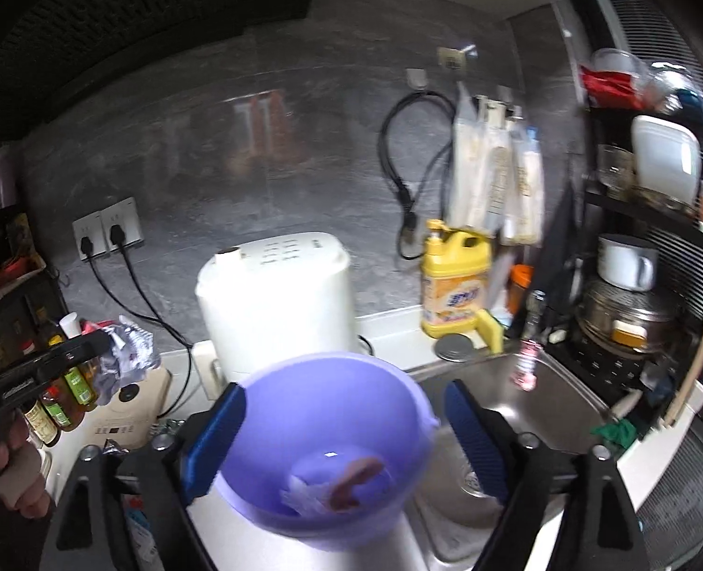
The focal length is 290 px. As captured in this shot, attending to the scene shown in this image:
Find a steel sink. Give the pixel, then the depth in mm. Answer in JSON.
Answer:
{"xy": [508, 405], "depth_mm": 532}

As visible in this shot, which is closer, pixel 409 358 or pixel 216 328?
pixel 216 328

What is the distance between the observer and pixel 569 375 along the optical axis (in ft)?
1.360

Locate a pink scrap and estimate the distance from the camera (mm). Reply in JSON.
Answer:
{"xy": [358, 480], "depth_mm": 264}

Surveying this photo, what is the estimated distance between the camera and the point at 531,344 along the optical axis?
1.288 feet

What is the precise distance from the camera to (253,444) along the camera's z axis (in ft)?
0.858

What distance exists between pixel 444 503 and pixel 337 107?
64.6cm

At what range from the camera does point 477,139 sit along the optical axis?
45.7 centimetres

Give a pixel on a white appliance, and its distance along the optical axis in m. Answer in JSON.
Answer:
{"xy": [274, 297], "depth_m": 0.307}

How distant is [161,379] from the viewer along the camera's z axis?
485 millimetres

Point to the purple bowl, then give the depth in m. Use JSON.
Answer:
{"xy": [325, 414], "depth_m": 0.316}

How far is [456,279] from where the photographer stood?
53.6 centimetres

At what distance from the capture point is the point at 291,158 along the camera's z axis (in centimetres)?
46.7

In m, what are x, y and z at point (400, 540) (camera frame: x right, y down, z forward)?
(0.058, 0.282, 0.225)

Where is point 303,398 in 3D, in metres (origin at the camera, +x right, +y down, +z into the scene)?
(-0.054, 0.128, 0.308)

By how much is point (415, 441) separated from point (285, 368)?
15.8cm

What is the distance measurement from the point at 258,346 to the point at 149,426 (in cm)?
29.6

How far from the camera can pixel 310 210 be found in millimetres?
509

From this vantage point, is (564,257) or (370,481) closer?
(370,481)

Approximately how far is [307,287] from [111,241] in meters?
0.427
